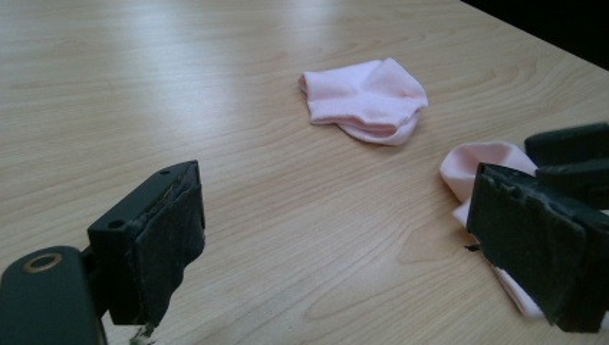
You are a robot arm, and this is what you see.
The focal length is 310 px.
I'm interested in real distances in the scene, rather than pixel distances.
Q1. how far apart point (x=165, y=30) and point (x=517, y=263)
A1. roughly 33.2 cm

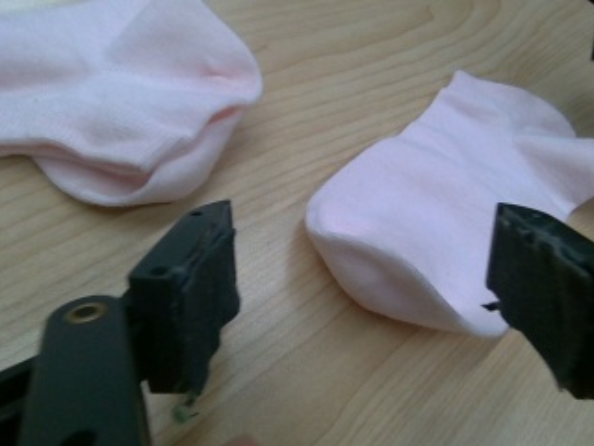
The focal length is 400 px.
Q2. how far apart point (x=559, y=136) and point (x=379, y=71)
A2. roughly 10.0 cm

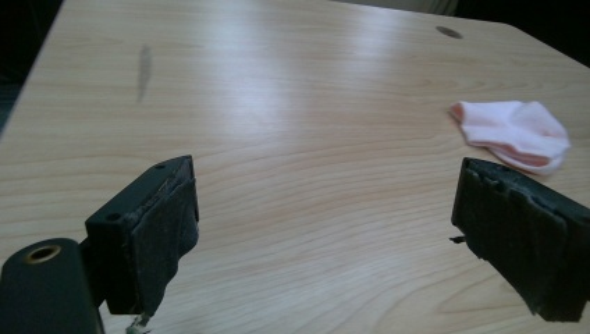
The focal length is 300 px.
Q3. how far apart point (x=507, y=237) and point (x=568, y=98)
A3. roughly 48.1 cm

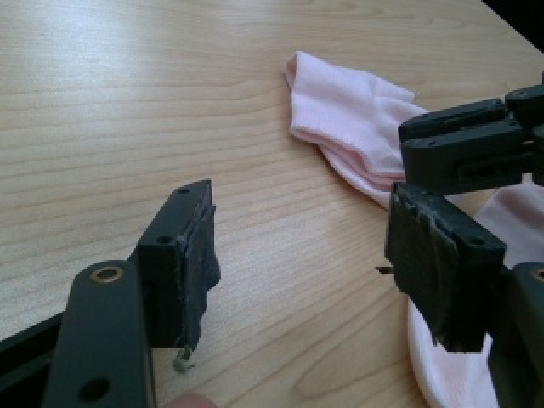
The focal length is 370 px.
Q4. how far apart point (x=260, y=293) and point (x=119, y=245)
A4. roughly 4.5 cm

